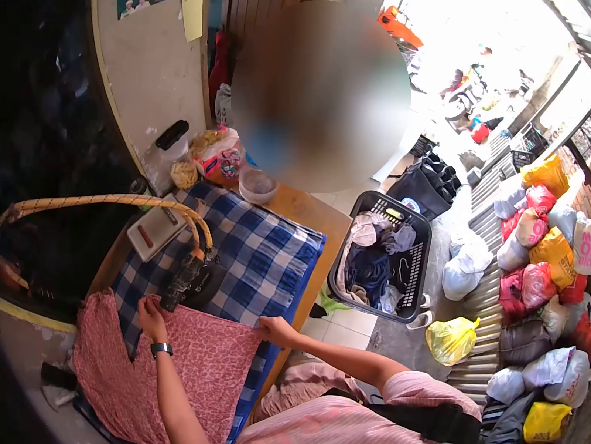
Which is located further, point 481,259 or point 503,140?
point 503,140

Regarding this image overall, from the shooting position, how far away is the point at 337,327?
4.133 feet

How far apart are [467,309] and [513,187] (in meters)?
1.07

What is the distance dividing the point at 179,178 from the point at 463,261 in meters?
1.77

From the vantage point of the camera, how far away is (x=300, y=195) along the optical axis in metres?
0.79

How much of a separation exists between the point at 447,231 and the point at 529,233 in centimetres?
84.8

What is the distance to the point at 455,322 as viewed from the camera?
1.15m

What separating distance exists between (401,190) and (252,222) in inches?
48.75

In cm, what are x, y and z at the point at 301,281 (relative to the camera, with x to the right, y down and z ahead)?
(1.5, 17.1, 63.8)

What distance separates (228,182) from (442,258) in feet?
5.56

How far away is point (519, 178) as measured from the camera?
112.7cm

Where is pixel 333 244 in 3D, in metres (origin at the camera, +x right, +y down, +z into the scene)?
(0.120, 0.071, 0.718)

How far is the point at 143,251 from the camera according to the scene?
1.841 feet

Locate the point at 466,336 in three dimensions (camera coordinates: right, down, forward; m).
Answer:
(1.042, 0.744, 1.001)

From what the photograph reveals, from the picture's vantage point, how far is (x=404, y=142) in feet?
4.96

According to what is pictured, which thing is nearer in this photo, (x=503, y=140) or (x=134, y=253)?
(x=134, y=253)

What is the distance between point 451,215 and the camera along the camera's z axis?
69.25 inches

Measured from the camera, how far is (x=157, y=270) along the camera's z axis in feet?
1.83

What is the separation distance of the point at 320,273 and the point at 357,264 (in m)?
0.34

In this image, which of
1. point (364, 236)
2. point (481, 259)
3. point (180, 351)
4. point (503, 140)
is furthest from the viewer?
point (503, 140)

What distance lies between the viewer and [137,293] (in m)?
0.51

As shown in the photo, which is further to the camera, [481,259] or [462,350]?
[481,259]

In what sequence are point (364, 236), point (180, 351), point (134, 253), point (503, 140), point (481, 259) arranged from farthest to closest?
point (503, 140) > point (481, 259) > point (364, 236) > point (134, 253) > point (180, 351)
